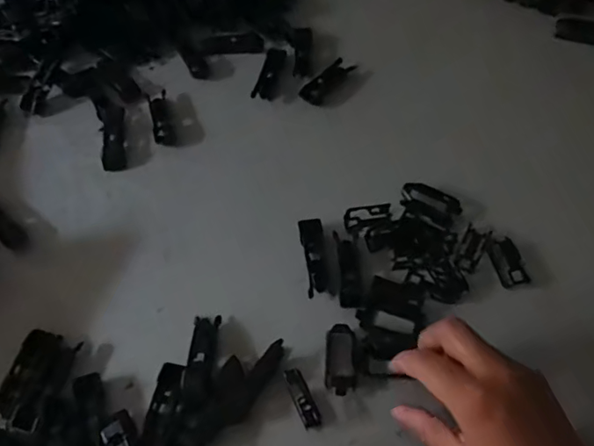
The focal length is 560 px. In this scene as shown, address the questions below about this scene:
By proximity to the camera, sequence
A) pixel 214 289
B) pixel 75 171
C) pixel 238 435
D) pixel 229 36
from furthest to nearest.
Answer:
pixel 229 36
pixel 75 171
pixel 214 289
pixel 238 435

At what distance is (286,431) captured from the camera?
0.38 m

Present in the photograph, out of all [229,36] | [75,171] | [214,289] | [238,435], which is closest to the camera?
[238,435]

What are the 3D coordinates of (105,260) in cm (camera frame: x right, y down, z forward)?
(-15.6, 3.1, 46.0)

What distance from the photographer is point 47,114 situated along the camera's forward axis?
21.20 inches

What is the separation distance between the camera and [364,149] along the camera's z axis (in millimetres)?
500

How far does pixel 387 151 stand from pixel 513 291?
0.517ft

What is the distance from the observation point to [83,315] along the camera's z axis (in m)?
0.43

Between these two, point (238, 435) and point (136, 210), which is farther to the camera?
point (136, 210)

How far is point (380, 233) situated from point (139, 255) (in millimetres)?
199

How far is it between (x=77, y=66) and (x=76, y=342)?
29.0cm

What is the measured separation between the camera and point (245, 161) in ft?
1.65

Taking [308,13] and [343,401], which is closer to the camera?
[343,401]

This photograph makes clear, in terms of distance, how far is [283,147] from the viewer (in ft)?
1.66

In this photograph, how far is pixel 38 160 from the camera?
51.2cm

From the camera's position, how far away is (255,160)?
1.649ft

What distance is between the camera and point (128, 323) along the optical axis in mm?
430

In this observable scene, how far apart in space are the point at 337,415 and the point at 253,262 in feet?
0.45

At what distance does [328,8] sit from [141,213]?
12.73 inches

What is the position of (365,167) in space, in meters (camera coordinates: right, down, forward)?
(0.060, -0.049, 0.490)

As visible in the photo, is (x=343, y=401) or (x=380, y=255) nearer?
(x=343, y=401)

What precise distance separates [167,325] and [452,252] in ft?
0.75

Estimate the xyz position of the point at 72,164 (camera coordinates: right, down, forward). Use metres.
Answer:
(-0.202, -0.053, 0.507)
